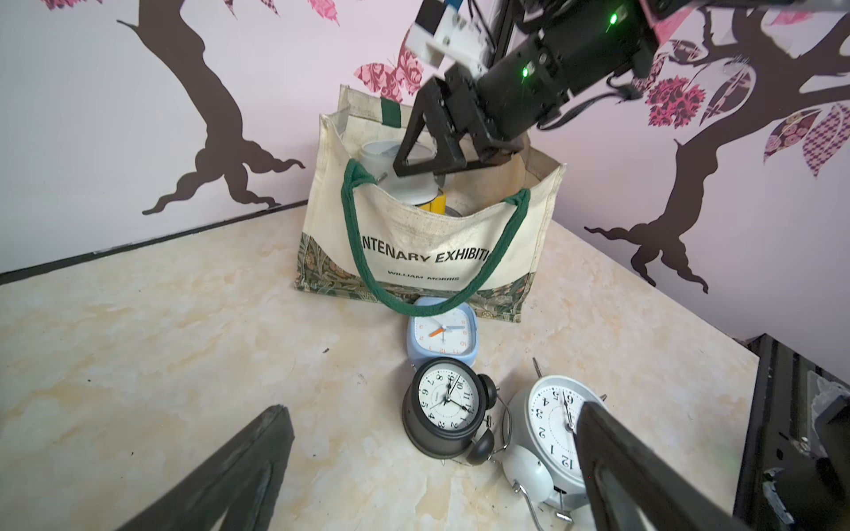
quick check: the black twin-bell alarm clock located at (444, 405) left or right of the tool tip Right for the black twin-bell alarm clock located at (444, 405).
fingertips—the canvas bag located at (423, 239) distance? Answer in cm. approx 20 centimeters
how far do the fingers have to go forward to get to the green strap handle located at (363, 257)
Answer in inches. Something like 8 inches.
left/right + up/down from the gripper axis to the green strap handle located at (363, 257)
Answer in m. To line the gripper up with the green strap handle located at (363, 257) in its own frame, it should move 0.07 meters to the left and 0.05 meters down.
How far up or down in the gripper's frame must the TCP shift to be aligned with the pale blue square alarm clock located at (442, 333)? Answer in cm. The TCP, moving up or down in gripper coordinates to center on the pale blue square alarm clock located at (442, 333), needs to go 18 centimeters down.
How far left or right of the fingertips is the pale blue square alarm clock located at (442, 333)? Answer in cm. Roughly 2 centimeters to the right for the pale blue square alarm clock located at (442, 333).
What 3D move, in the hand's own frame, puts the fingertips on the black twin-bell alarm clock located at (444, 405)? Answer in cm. In the end effector's own frame, reaching the black twin-bell alarm clock located at (444, 405) takes a move of 2 centimeters to the right, 19 centimeters down and 15 centimeters forward.
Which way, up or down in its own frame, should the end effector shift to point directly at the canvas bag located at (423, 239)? To aim directly at the canvas bag located at (423, 239), the end effector must shift, in its own frame, down.
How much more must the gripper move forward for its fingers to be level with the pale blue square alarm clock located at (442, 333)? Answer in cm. Roughly 24 centimeters.
